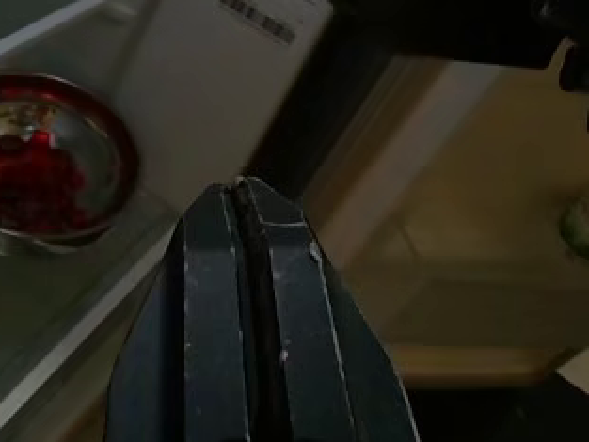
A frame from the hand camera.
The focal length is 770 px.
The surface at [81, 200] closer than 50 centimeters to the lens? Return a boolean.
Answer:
false
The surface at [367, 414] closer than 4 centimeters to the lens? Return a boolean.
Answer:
false
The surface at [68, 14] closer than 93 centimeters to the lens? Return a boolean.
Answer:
true
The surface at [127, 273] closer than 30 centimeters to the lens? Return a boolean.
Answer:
false
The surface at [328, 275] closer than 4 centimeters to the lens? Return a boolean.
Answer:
false
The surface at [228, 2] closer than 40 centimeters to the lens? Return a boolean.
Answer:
false
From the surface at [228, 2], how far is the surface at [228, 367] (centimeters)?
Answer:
51.3 centimeters
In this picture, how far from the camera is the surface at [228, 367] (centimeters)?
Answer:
7.3 centimeters
